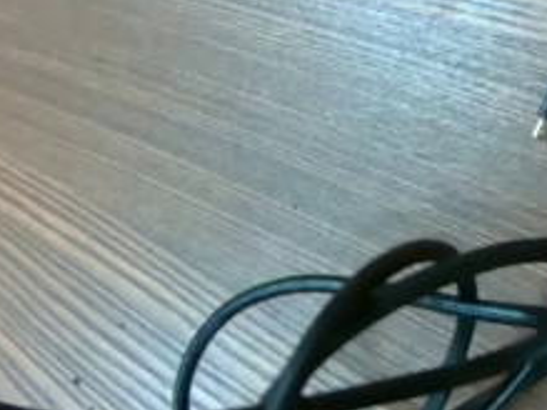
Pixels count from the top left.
Prompt: Distance from camera: which is greater, the surface at (x=310, y=68) or the surface at (x=535, y=371)?
Response: The surface at (x=310, y=68).

Prompt: distance camera the surface at (x=360, y=206)
Roughly is fine.
Response: 28 centimeters.

Prompt: Give me the depth of the surface at (x=271, y=16). Roughly is fine.
Response: 30 centimeters.

